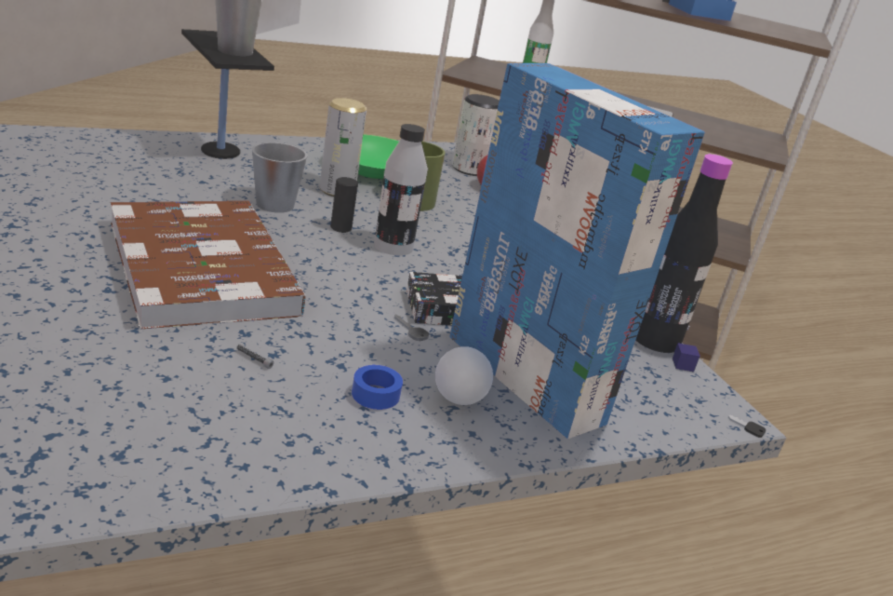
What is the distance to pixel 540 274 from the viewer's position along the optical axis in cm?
80.3

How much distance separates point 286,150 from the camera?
1161mm

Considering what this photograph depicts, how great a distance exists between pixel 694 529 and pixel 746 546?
0.395 ft

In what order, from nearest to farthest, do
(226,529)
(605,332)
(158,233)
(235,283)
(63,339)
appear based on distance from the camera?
(226,529), (605,332), (63,339), (235,283), (158,233)

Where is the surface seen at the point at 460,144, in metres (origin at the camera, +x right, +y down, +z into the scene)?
(0.024, -0.253, 1.394)

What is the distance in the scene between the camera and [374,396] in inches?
31.13

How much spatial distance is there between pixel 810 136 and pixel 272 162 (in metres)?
5.342

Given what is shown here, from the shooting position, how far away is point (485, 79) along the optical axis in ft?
6.853

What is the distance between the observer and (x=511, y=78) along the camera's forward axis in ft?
2.601

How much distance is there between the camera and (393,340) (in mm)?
911

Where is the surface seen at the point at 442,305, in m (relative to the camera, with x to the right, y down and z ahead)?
(-0.005, 0.009, 0.945)

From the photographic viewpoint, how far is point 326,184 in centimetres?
121.9

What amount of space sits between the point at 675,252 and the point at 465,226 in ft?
1.189

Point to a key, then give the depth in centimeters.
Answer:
[750, 426], 88.1 centimeters

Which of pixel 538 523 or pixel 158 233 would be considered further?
pixel 538 523

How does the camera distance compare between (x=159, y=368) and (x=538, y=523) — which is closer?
(x=159, y=368)

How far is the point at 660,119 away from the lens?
0.708 m

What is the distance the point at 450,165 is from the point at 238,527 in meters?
0.899
